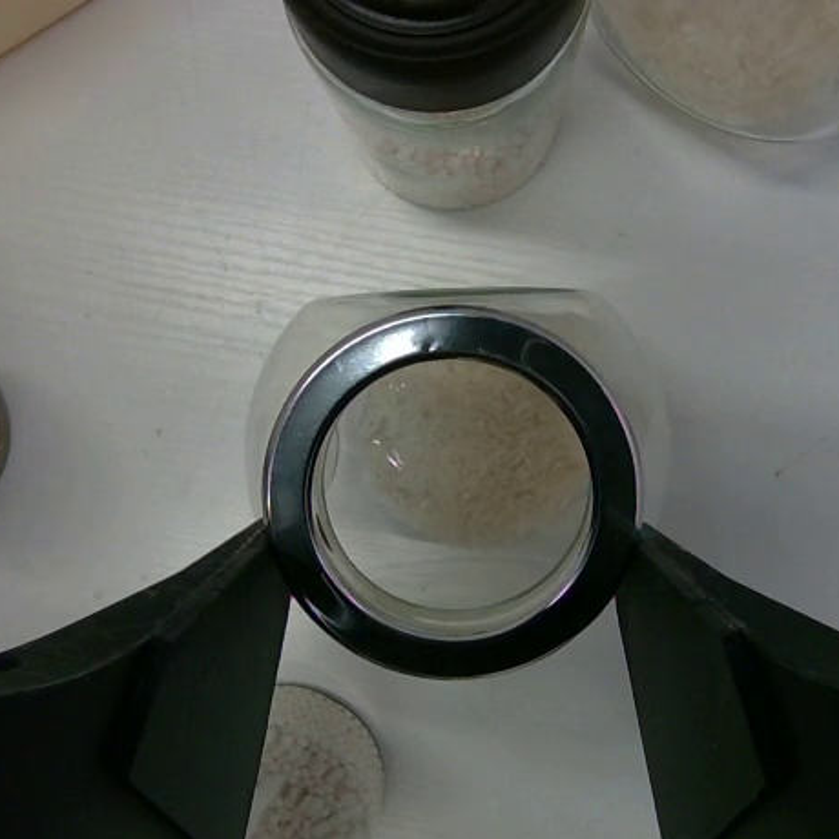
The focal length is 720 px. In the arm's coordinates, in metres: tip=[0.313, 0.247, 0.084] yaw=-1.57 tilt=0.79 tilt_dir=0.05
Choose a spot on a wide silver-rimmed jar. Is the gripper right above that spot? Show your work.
Wide silver-rimmed jar: pixel (449, 486)
Where the gripper would land: (464, 489)
Offset right in the image ≈ -0.005 m
Offset up in the image ≈ 0.001 m
Image right, in the arm's axes = (cos(yaw), sin(yaw)) = (cos(-1.57), sin(-1.57)) = (0.001, -1.000)
Image up, in the arm's axes = (-sin(yaw), cos(yaw)) = (1.000, 0.001)
Move = offset right × image right + offset up × image up = -0.005 × (0.001, -1.000) + 0.001 × (1.000, 0.001) = (0.001, 0.005) m
New position = tip + move = (0.313, 0.247) + (0.001, 0.005) = (0.314, 0.252) m
Length of the move = √(0.001² + 0.005²) = 0.005 m
Lined up (within 0.02 m)? 0.005 < 0.02, so yes
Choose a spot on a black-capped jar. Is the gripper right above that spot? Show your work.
Black-capped jar: pixel (435, 75)
Where the gripper would land: (464, 489)
Offset right in the image ≈ -0.002 m
Offset up in the image ≈ 0.087 m
Image right, in the arm's axes = (cos(yaw), sin(yaw)) = (cos(-1.57), sin(-1.57)) = (0.001, -1.000)
Image up, in the arm's axes = (-sin(yaw), cos(yaw)) = (1.000, 0.001)
Move = offset right × image right + offset up × image up = -0.002 × (0.001, -1.000) + 0.087 × (1.000, 0.001) = (0.087, 0.002) m
New position = tip + move = (0.313, 0.247) + (0.087, 0.002) = (0.400, 0.249) m
Length of the move = √(0.087² + 0.002²) = 0.087 m
Lined up (within 0.02 m)? 0.087 ≥ 0.02, so no
